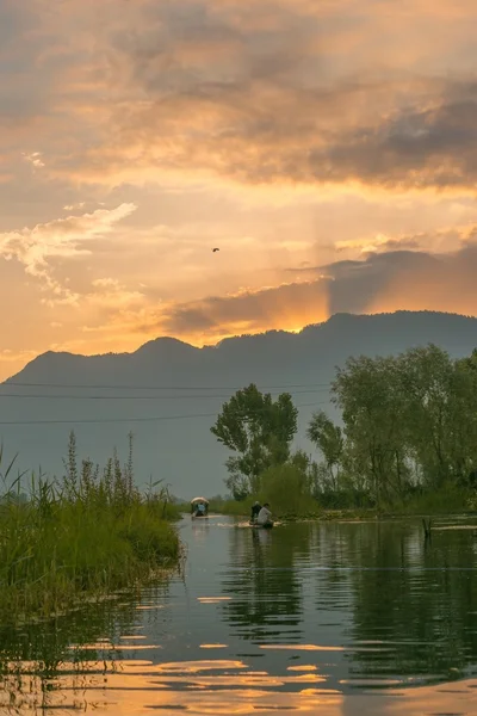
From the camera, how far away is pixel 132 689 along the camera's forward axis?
44.0 ft

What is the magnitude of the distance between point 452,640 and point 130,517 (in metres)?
15.6

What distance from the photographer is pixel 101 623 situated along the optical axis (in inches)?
766

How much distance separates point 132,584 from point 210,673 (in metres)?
12.5

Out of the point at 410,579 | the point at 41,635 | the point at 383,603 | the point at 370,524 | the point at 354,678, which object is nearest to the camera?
the point at 354,678

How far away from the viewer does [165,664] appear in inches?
596

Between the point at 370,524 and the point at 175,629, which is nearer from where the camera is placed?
the point at 175,629

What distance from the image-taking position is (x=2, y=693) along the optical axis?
13.3 metres

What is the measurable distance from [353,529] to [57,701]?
50430mm

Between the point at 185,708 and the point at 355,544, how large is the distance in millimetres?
32889

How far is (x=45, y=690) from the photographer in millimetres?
13508

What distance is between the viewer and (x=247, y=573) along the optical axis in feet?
101

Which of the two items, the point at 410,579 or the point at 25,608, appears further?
the point at 410,579

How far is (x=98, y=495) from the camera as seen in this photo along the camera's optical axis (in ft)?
95.5

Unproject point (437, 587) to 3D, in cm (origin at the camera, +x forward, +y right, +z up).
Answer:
(2467, 410, -473)

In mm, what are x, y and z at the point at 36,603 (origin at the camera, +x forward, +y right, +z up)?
(20094, -3395, -4117)

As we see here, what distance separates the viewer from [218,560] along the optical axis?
37.3 metres

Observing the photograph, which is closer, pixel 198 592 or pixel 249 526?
pixel 198 592

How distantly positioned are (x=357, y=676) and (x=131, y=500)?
798 inches

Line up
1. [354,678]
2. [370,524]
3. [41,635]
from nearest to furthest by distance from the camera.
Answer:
[354,678], [41,635], [370,524]

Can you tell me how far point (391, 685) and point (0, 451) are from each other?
10.1m

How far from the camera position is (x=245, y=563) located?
34.9 m

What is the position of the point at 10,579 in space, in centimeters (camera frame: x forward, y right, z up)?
(2020, -386, -374)
